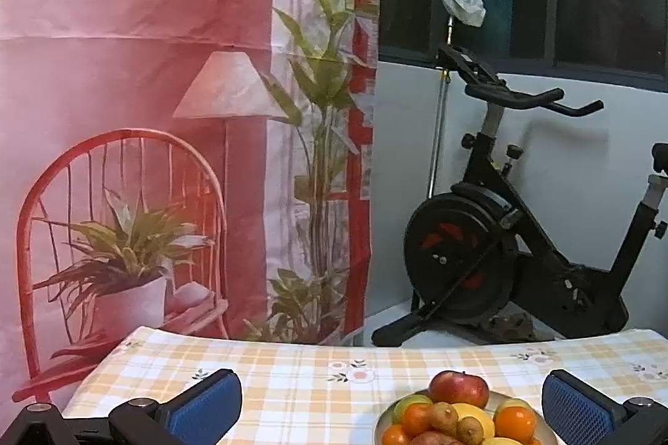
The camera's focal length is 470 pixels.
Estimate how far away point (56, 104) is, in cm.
49.3
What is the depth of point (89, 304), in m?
0.613
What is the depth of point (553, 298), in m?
1.445
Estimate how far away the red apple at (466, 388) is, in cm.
51.6
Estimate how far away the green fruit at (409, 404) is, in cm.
49.4
